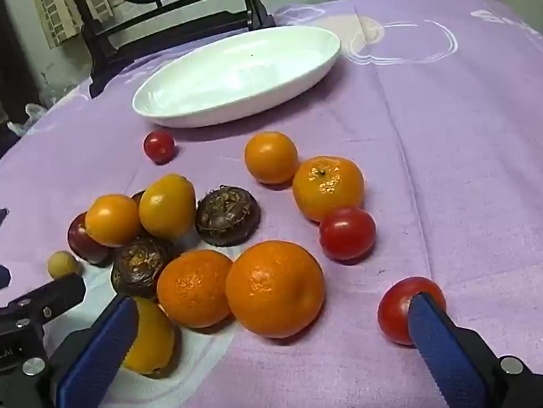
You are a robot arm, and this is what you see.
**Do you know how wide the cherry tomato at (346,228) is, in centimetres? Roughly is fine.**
3 centimetres

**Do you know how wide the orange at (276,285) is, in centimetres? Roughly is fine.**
4 centimetres

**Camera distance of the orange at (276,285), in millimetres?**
134 millimetres

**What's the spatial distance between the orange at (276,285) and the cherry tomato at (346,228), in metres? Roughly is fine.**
0.05 metres

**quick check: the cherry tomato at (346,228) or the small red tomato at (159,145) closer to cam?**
the cherry tomato

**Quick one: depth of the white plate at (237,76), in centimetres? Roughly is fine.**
42 centimetres

